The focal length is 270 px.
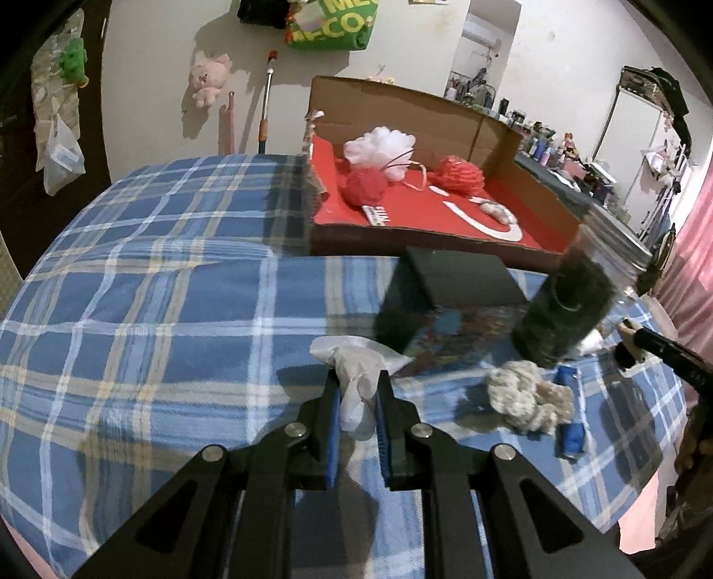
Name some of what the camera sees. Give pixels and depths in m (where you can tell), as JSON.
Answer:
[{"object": "blue plaid bed cover", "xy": [156, 312], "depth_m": 0.151}, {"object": "red floor", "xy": [423, 213], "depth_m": 0.299}, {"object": "beige rope toy", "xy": [526, 397]}, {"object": "red mesh puff", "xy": [459, 173]}, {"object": "red ball", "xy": [366, 187], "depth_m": 0.262}, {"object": "black box", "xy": [445, 294], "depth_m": 0.116}]

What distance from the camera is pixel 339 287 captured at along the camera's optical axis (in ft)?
0.64

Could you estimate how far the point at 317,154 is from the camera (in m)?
0.30

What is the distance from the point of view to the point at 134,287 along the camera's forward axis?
0.16 metres

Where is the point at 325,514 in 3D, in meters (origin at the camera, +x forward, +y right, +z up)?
(0.099, -0.015, -0.094)

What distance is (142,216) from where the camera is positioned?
221 millimetres

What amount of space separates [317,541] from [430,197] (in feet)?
1.25

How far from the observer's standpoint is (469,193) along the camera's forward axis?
0.38 metres

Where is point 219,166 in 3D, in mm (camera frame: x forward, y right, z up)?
(324, -203, 209)

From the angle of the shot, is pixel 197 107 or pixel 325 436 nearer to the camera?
pixel 325 436

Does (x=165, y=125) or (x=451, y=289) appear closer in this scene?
(x=451, y=289)

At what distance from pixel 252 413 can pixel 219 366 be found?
0.03 meters

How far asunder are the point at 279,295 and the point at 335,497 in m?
0.13

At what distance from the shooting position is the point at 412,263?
0.13 meters

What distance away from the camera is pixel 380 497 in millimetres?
109

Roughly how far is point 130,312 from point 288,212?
0.574 feet

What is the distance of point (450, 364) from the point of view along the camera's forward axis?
15.9 cm

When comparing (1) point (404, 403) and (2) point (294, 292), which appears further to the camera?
(2) point (294, 292)
